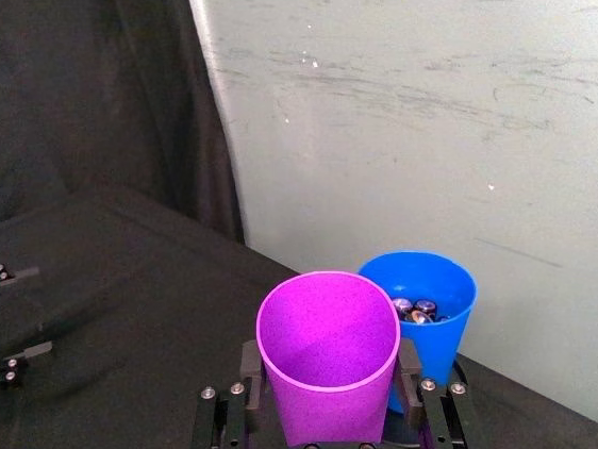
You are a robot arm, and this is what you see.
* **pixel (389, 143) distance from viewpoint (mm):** 658
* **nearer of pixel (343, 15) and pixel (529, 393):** pixel (529, 393)
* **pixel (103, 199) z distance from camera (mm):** 730
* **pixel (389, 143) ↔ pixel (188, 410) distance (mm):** 475
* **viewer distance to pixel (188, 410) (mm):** 370
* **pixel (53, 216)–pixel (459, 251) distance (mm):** 662
